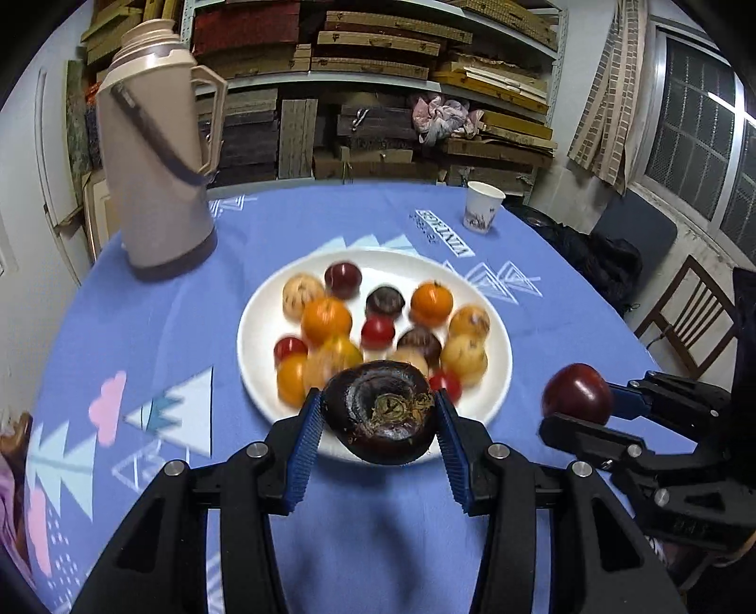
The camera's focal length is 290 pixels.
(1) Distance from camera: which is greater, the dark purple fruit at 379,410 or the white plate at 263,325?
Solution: the white plate
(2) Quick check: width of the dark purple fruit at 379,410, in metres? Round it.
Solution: 0.04m
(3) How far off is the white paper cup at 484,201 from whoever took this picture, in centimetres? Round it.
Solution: 46cm
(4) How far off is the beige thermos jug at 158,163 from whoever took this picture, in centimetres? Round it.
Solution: 23cm
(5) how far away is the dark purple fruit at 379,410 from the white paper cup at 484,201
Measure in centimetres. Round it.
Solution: 47cm
